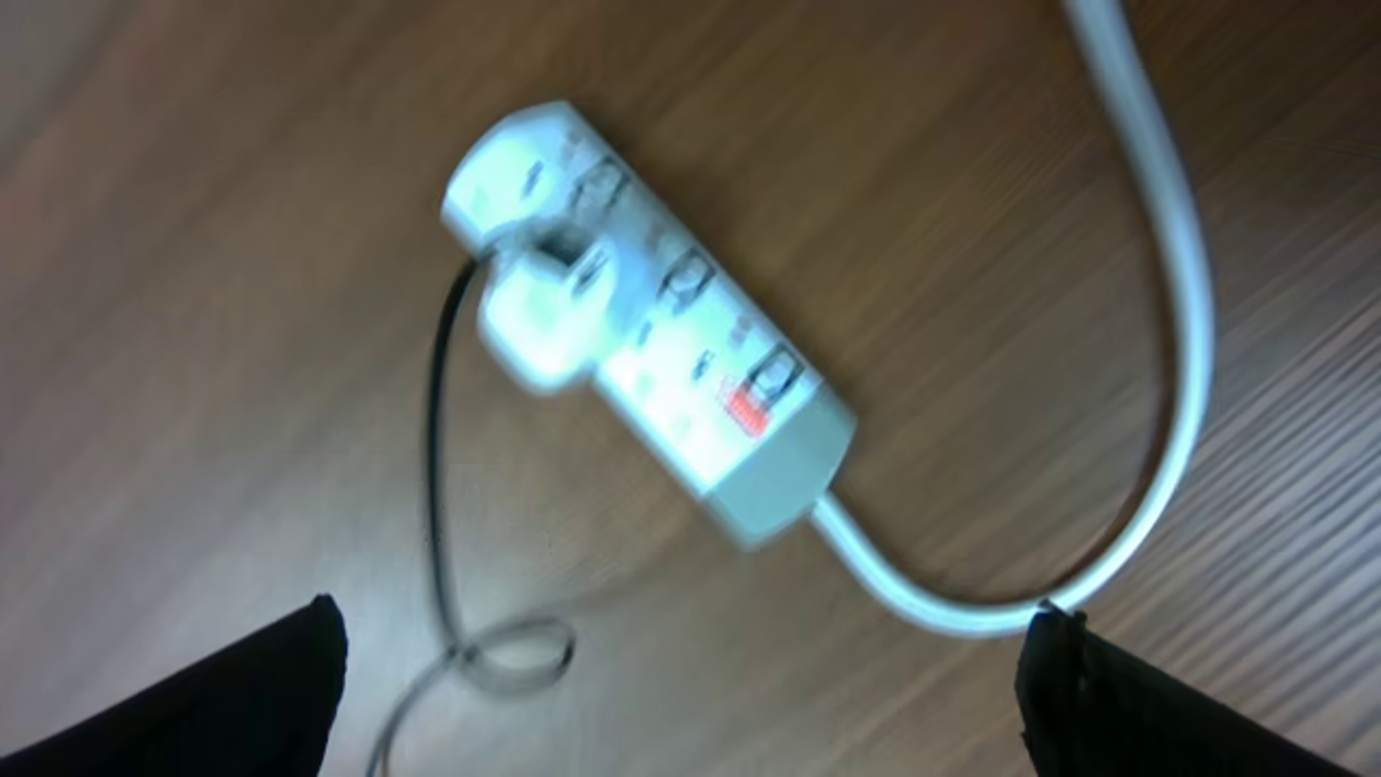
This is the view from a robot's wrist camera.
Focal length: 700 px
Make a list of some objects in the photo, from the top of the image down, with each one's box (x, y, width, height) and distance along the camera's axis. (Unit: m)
- white power strip: [442, 0, 771, 637]; 0.261 m
- black cable: [367, 259, 209, 518]; 0.336 m

